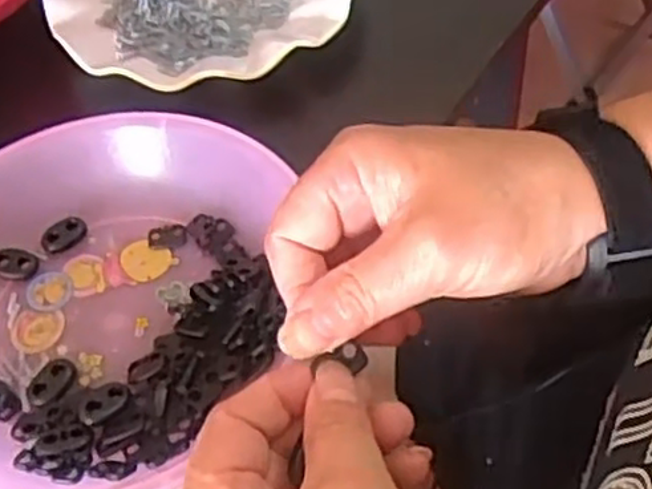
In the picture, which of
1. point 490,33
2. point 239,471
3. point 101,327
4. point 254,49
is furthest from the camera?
point 490,33

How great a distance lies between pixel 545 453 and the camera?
1.632 feet

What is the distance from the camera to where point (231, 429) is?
0.889 ft

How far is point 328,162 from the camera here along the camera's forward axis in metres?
0.29

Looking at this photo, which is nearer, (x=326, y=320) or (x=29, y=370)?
(x=326, y=320)

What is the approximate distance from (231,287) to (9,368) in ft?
0.33

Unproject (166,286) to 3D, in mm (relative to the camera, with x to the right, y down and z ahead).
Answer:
(-73, 19, 395)

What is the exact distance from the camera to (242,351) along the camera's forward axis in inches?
14.26

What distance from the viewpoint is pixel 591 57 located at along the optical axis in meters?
1.44

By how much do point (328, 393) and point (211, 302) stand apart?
4.42 inches

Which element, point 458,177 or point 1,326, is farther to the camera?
point 1,326

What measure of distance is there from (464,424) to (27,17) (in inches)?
14.69

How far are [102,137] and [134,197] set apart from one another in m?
0.03

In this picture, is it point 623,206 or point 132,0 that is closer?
point 623,206

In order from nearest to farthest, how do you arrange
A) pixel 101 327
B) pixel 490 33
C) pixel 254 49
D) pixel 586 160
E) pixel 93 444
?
pixel 586 160 → pixel 93 444 → pixel 101 327 → pixel 254 49 → pixel 490 33

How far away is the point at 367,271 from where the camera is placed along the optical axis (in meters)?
0.28

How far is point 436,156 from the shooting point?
27.9 cm

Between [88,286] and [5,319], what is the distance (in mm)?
39

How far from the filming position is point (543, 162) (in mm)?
281

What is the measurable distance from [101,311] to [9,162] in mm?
86

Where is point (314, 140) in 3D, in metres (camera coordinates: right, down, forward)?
(-0.007, -0.061, 0.498)

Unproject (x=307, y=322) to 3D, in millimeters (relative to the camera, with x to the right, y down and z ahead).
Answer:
(-6, 25, 281)

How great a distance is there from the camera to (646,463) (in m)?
0.23
